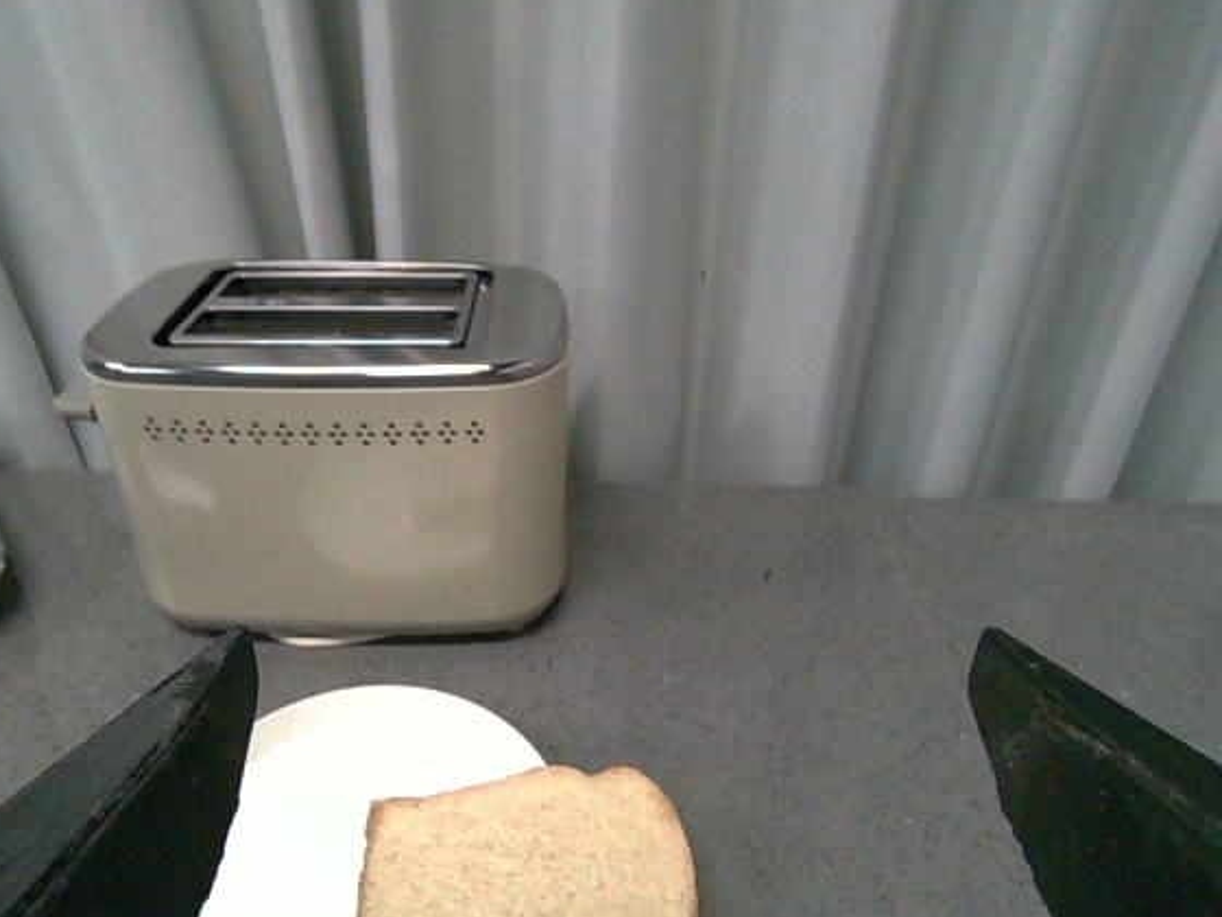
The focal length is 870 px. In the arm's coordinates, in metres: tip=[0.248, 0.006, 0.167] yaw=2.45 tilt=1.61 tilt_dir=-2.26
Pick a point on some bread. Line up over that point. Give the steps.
Bread: pixel (540, 870)
Where the gripper would land: below the image
Offset right in the image ~ -0.009 m
Offset up in the image ~ 0.156 m
Image right, in the arm's axes = (cos(yaw), sin(yaw)) = (cos(2.45), sin(2.45)) = (-0.770, 0.638)
Image up, in the arm's axes = (-sin(yaw), cos(yaw)) = (-0.638, -0.770)
Move = offset right * image right + offset up * image up = -0.009 * (-0.770, 0.638) + 0.156 * (-0.638, -0.770) = (-0.093, -0.126) m
New position = tip + move = (0.248, 0.006) + (-0.093, -0.126) = (0.155, -0.120) m
Distance to move = sqrt((-0.093)**2 + (-0.126)**2) = 0.157 m
Already lined up (within 0.02 m)? 0.157 >= 0.02, so no
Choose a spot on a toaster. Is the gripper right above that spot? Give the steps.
Toaster: pixel (337, 435)
Where the gripper would land: below the image
Offset right in the image ~ -0.106 m
Offset up in the image ~ 0.307 m
Image right, in the arm's axes = (cos(yaw), sin(yaw)) = (cos(2.45), sin(2.45)) = (-0.770, 0.638)
Image up, in the arm's axes = (-sin(yaw), cos(yaw)) = (-0.638, -0.770)
Move = offset right * image right + offset up * image up = -0.106 * (-0.770, 0.638) + 0.307 * (-0.638, -0.770) = (-0.114, -0.304) m
New position = tip + move = (0.248, 0.006) + (-0.114, -0.304) = (0.134, -0.298) m
Distance to move = sqrt((-0.114)**2 + (-0.304)**2) = 0.325 m
Lined up (within 0.02 m)? 0.325 >= 0.02, so no
